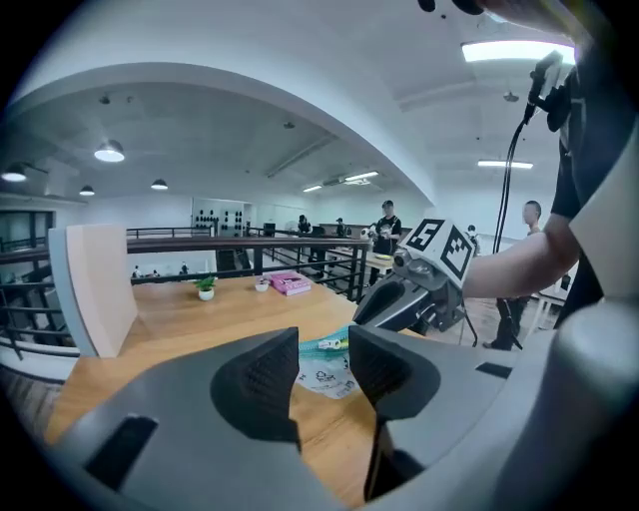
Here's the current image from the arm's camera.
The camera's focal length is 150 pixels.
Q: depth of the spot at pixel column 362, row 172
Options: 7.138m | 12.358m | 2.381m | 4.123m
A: 4.123m
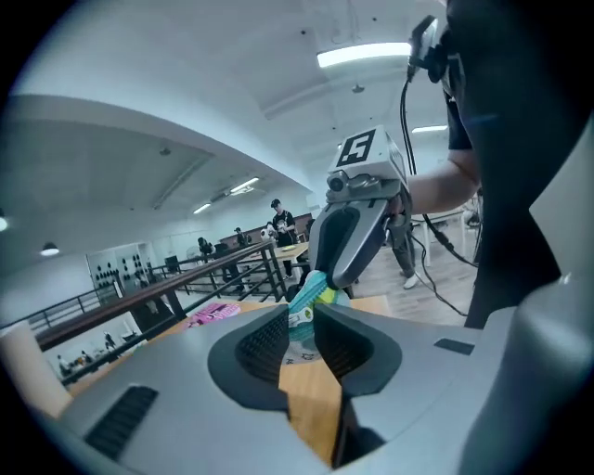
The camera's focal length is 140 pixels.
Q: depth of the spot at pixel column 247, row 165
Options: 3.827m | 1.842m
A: 1.842m
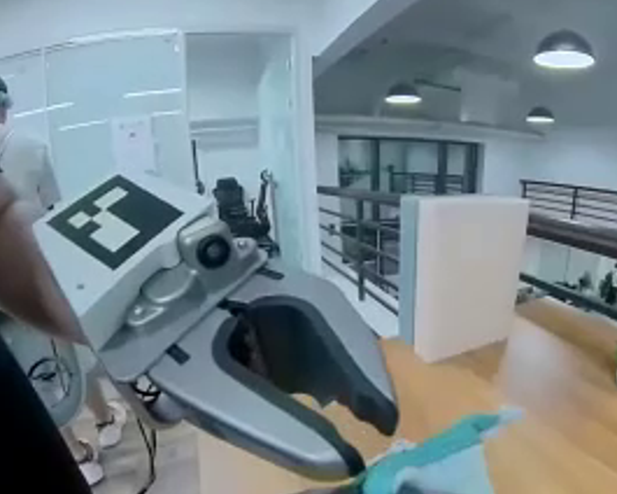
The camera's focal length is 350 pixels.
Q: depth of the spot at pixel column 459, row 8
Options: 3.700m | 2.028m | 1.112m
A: 3.700m
